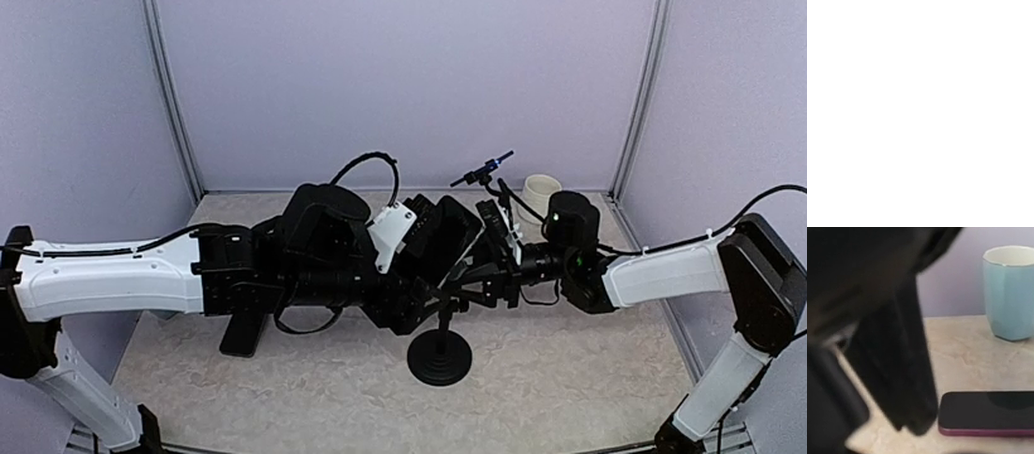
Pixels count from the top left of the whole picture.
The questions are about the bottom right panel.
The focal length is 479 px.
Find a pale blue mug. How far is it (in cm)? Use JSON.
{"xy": [1020, 293], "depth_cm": 57.8}
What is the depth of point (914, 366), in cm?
11.7
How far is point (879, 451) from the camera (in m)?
0.461
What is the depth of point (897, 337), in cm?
11.6
